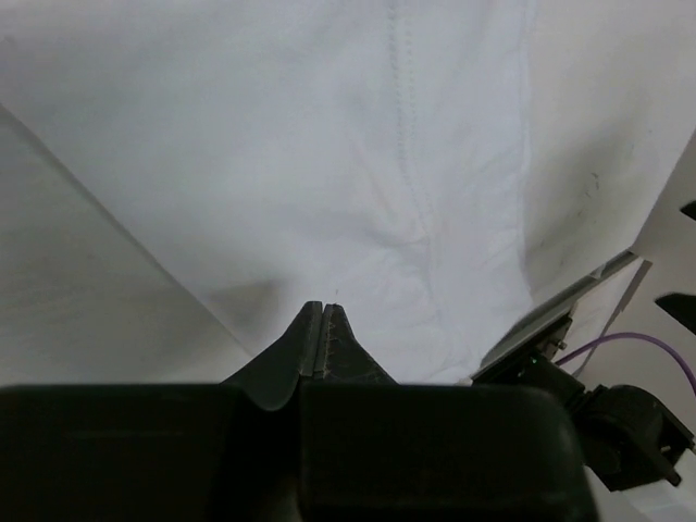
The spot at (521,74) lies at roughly 20.8 cm from the camera.
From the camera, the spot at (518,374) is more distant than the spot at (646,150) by 6.2 cm.
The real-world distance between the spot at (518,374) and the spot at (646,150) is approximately 24.9 cm.
